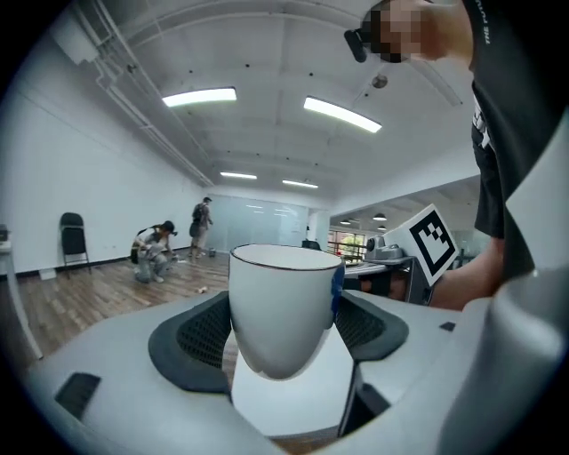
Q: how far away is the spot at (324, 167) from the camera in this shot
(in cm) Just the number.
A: 464.7
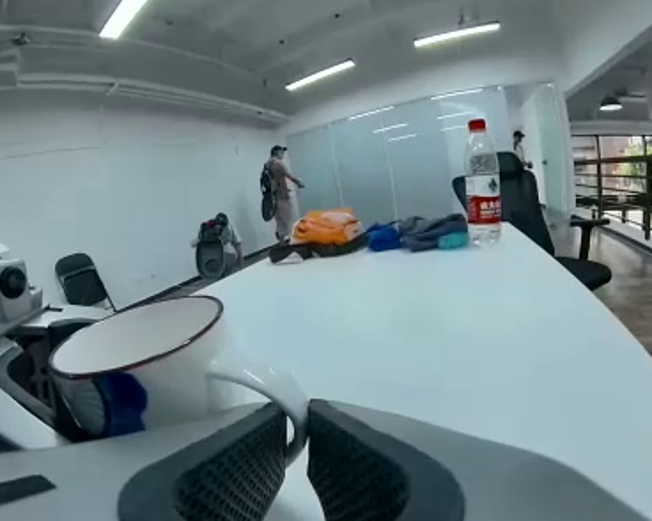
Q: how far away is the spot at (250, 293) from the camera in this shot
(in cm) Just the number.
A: 45.9
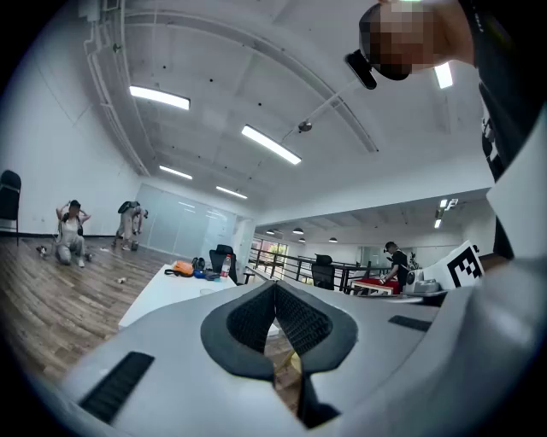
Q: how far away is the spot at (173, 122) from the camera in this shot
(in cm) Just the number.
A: 255.0
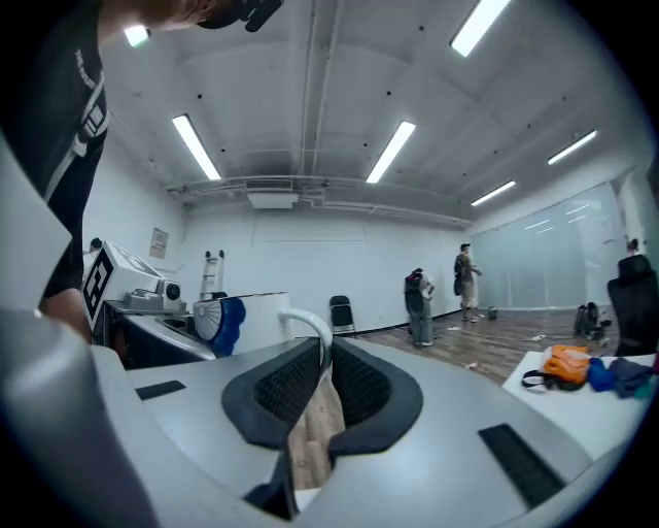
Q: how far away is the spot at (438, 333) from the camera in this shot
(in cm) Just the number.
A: 258.7
